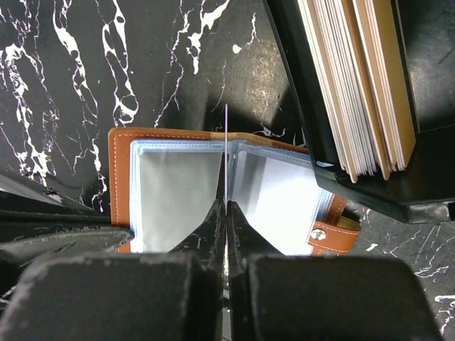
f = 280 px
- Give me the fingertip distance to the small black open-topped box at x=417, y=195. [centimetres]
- 8.6cm
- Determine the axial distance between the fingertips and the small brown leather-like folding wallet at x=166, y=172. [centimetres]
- 2.7cm
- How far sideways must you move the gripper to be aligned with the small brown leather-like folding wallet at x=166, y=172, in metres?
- 0.036m to the left
